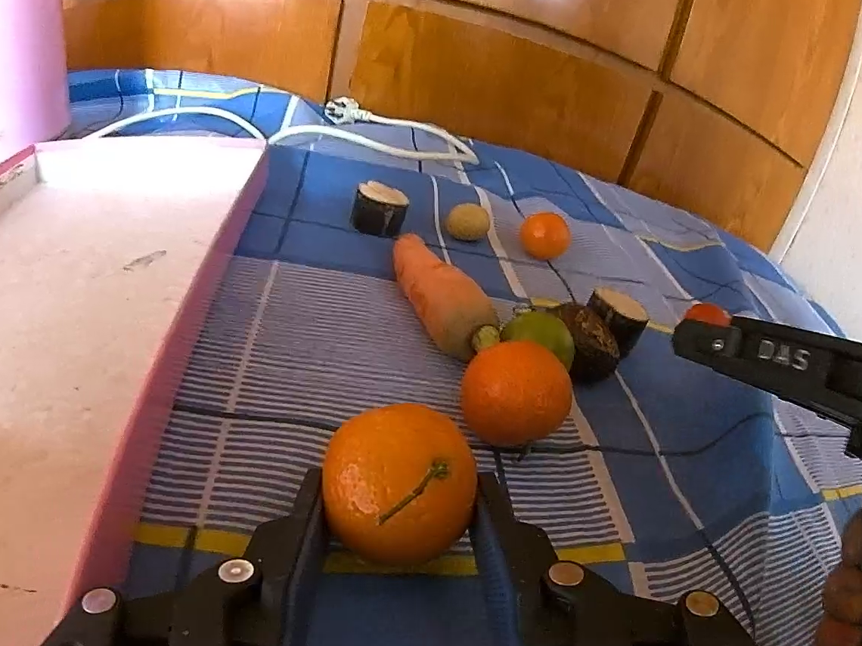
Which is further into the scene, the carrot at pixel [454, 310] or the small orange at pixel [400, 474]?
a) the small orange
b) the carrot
b

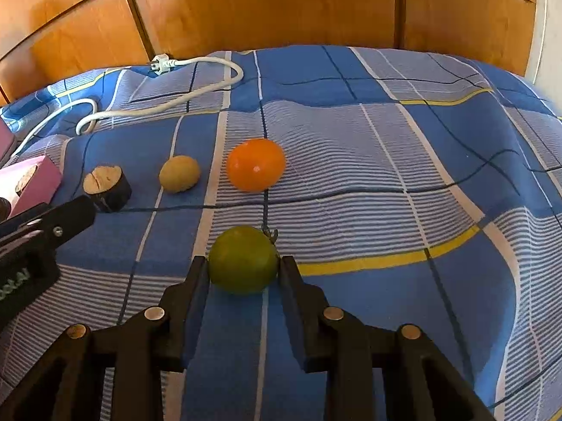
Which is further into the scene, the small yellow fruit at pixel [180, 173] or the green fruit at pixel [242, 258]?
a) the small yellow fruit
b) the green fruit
a

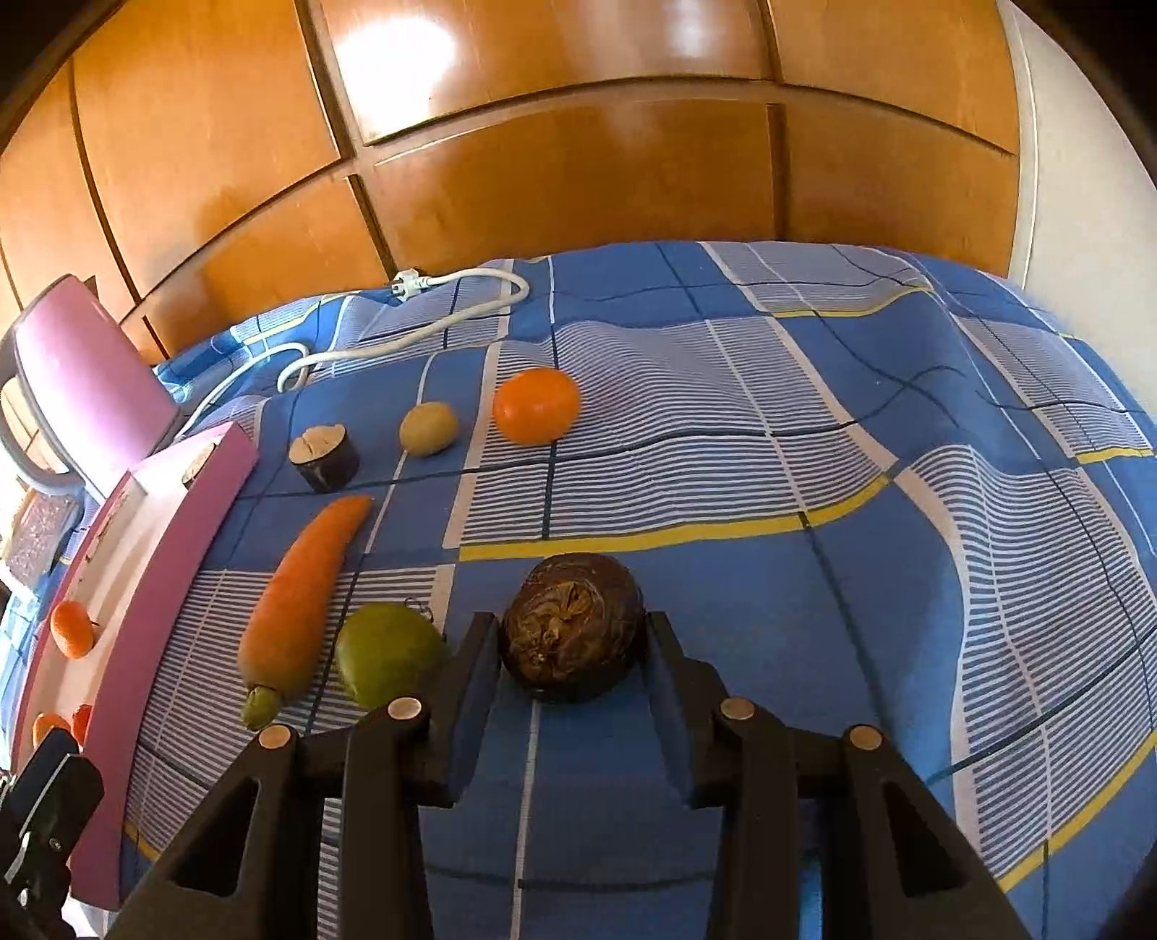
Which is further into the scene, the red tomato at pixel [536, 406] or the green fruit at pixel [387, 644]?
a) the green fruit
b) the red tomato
b

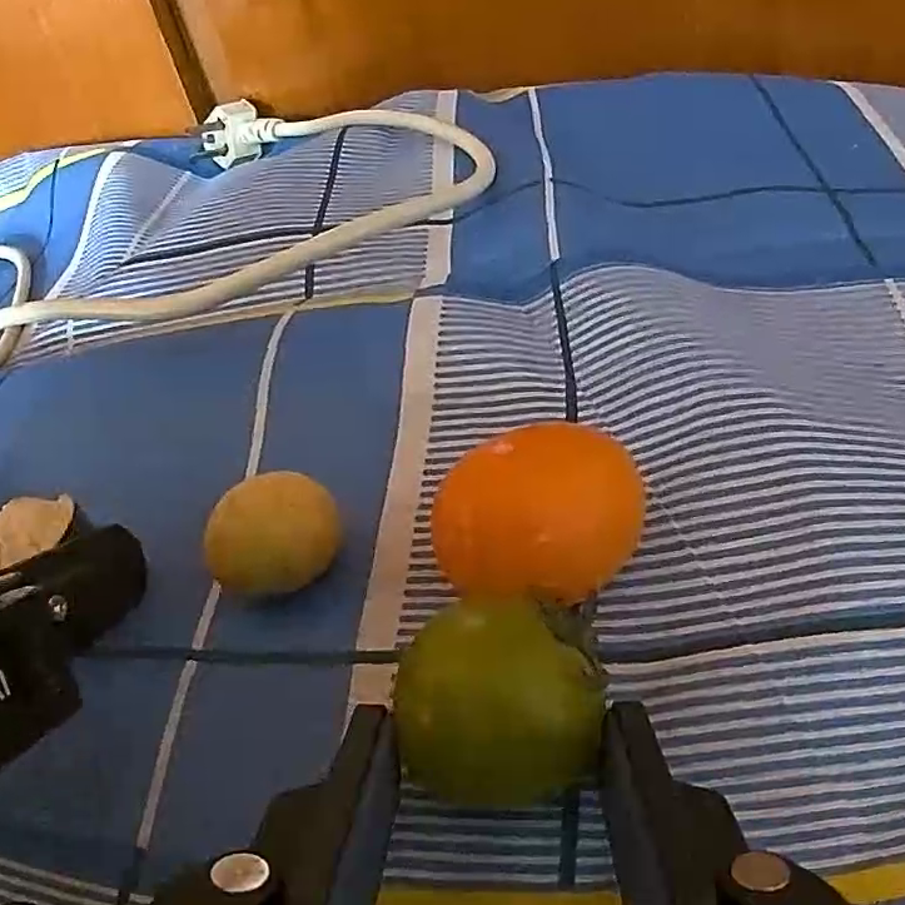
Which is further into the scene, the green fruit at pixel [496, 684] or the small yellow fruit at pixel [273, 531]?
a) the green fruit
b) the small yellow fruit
b

